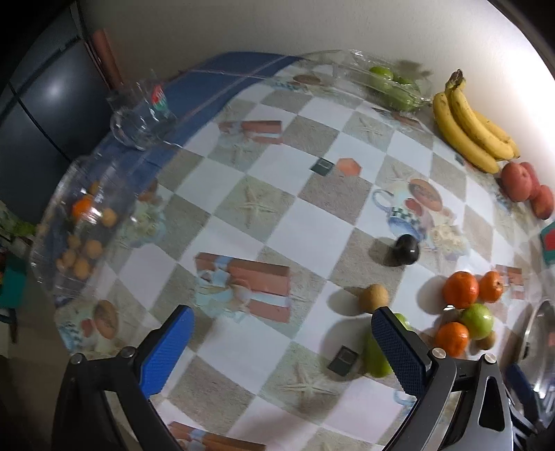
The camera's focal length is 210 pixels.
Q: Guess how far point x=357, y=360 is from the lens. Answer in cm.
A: Around 15.9cm.
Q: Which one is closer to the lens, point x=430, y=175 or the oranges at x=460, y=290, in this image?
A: The oranges at x=460, y=290 is closer.
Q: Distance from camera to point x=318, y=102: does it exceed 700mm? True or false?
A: false
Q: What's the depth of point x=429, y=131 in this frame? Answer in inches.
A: I'd estimate 10.2in.
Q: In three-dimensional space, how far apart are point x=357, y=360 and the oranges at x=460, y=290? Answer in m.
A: approx 0.119m
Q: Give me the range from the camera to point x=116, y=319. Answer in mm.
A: I'd estimate 176mm.
